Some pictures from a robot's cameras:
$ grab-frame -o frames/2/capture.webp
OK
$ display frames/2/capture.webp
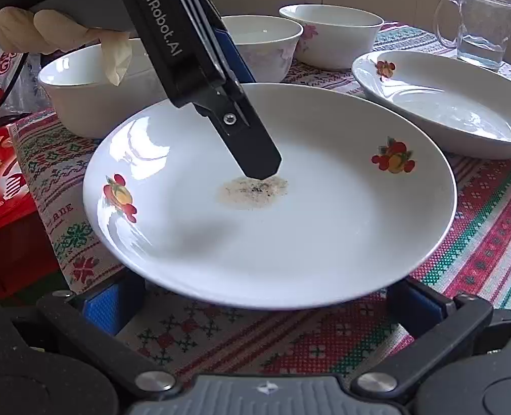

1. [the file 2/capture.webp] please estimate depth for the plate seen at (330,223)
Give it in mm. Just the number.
183
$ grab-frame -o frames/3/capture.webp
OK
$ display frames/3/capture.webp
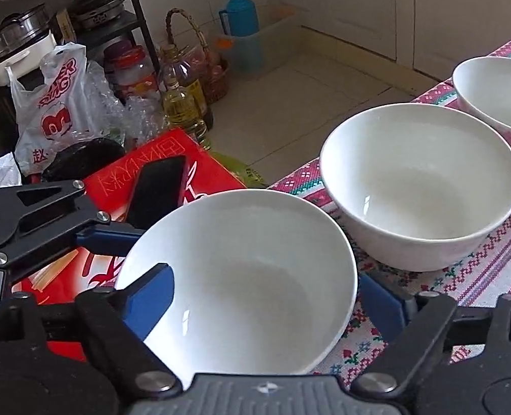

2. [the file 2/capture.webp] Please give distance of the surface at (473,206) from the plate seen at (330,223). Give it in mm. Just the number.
92
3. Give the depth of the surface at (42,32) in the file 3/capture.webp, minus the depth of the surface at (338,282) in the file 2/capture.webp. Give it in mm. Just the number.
807
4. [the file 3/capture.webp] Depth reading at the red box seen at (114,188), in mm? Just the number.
529
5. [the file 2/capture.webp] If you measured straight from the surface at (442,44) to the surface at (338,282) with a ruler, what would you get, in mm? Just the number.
487
